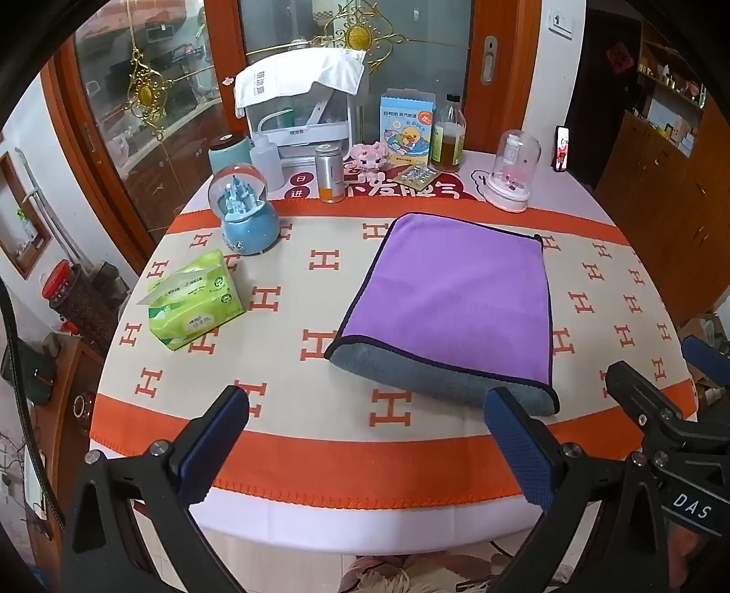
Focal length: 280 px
Question: hey which is further back, the green tissue pack @ column 196, row 301 or the blue snow globe @ column 247, row 215
1) the blue snow globe 2) the green tissue pack
Answer: 1) the blue snow globe

Question: I'm wondering how far the can @ column 330, row 174 is from the purple towel @ column 450, row 297.
1) 12 in 2) 21 in 3) 36 in 4) 7 in
Answer: 1) 12 in

Question: How far does the point at column 317, row 114 lie from the point of view of this shot?
1) 21 in 2) 11 in
Answer: 1) 21 in

Question: what depth is the purple towel @ column 450, row 297 at
1) 15 in 2) 29 in 3) 56 in 4) 108 in
Answer: 1) 15 in

Question: Based on this photo, what's the distance between the blue snow globe @ column 247, row 215 and the green tissue pack @ column 196, row 301?
1) 6 in 2) 3 in
Answer: 1) 6 in

Question: Distance of the can @ column 330, row 174 from the lens?
1) 36 in 2) 19 in 3) 10 in
Answer: 2) 19 in

Question: What's the camera's distance to the point at column 128, row 289?
1) 12 in 2) 47 in 3) 24 in
Answer: 2) 47 in

